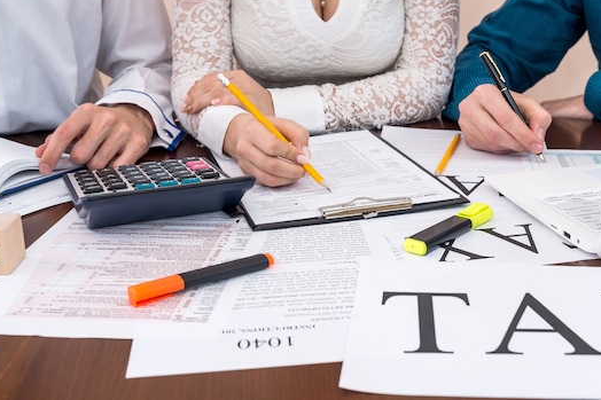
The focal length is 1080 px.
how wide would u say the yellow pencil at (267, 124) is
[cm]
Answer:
0.7 centimeters
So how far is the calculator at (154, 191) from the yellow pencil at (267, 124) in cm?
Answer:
21.5 centimeters
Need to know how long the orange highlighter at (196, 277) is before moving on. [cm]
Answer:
12.7 centimeters
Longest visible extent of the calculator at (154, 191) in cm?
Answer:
18.0 centimeters
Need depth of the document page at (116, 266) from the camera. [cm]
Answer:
96.8 centimeters
